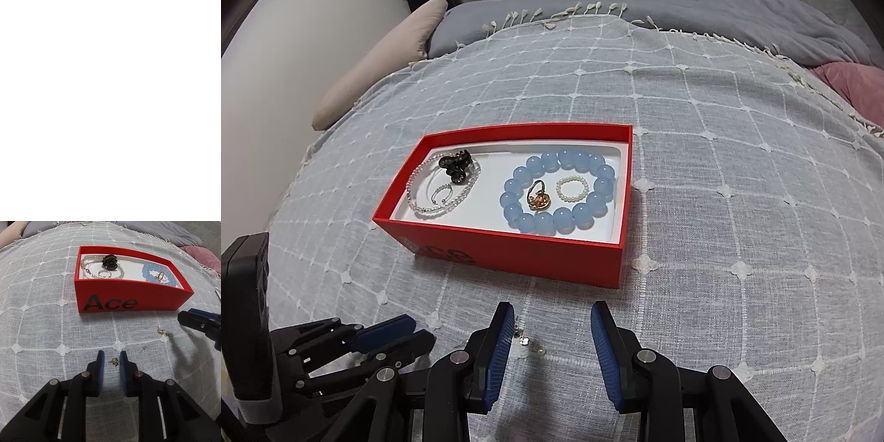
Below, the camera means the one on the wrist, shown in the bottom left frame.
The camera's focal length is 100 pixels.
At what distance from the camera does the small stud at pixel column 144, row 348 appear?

13.3 cm

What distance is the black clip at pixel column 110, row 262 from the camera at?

12.5 cm

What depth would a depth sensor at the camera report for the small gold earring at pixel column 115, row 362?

12.0 cm

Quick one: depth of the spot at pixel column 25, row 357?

10.0 cm

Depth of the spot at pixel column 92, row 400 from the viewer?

9.9 cm

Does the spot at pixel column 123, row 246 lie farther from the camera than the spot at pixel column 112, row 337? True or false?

True

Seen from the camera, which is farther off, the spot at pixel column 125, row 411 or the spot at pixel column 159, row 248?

The spot at pixel column 159, row 248

